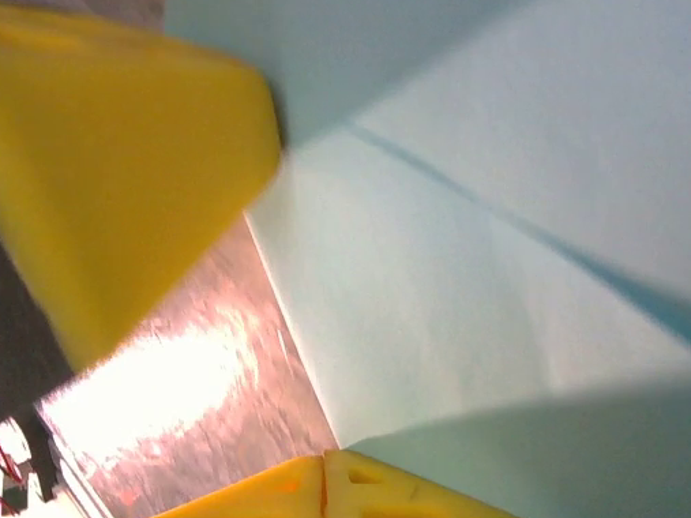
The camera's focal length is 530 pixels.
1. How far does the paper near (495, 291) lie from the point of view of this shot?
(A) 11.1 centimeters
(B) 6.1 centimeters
B
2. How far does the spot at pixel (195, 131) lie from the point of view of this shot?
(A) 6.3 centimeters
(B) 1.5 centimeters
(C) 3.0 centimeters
A
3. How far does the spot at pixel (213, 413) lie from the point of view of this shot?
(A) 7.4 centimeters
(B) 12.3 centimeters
B
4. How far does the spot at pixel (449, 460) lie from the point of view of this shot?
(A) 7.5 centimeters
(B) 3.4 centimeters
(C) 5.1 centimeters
A
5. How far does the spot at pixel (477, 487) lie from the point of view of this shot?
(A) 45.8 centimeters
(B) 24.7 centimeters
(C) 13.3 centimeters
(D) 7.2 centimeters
D
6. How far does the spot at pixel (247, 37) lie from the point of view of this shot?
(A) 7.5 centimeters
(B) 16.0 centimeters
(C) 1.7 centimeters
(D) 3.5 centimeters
A
